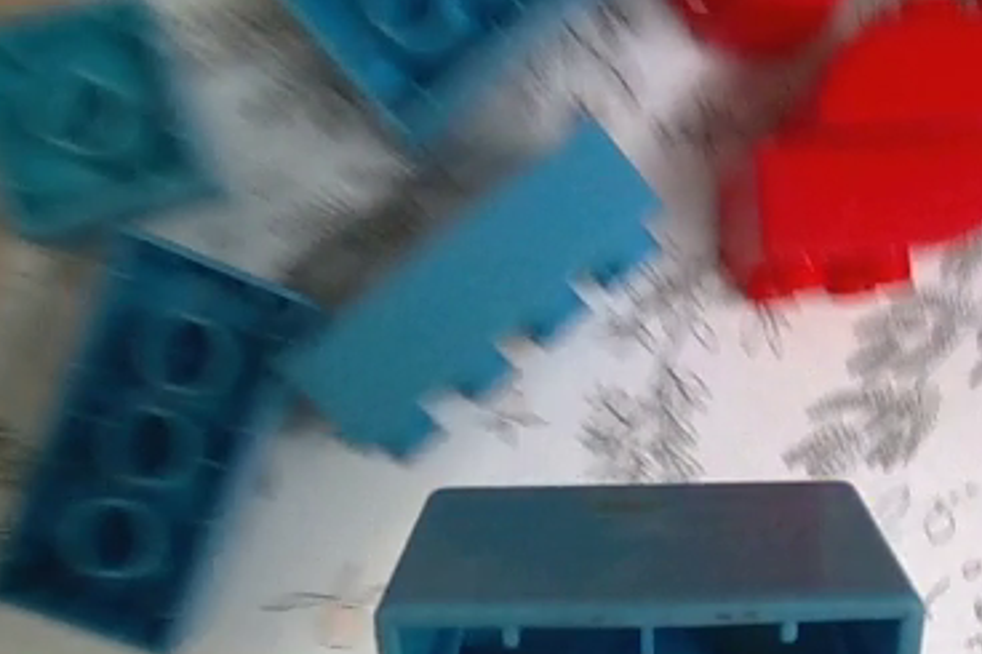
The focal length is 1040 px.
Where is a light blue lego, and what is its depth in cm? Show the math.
Pixel: (569, 220)
Opposite edges: (329, 418), (637, 171)
Size in pixels = √((637 - 329)² + (418 - 171)²) = 395 px
Real size ≈ 6.3 cm
Distance = focal length × real size / size in pixels = 1040 × 6.3 / 395 = 16.6 cm
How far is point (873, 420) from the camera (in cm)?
20.8
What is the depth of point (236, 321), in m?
0.169
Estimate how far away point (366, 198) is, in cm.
19.1
